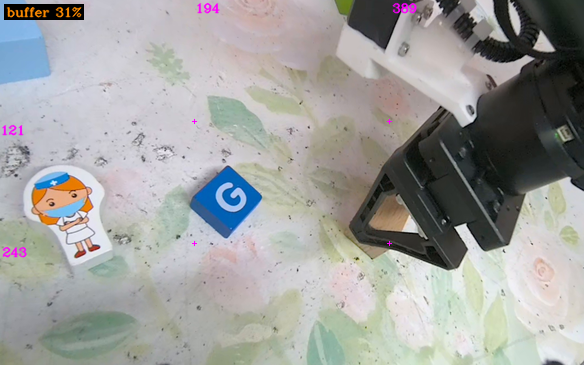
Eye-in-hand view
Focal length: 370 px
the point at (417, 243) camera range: 8.4in
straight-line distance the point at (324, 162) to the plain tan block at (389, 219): 2.9in
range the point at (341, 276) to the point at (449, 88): 5.4in
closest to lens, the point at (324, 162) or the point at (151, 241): the point at (151, 241)
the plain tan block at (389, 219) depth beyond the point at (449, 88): 2.4in
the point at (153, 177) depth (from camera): 9.6in
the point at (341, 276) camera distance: 10.1in
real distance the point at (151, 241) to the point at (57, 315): 2.0in
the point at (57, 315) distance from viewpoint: 7.9in
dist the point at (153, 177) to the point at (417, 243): 6.4in
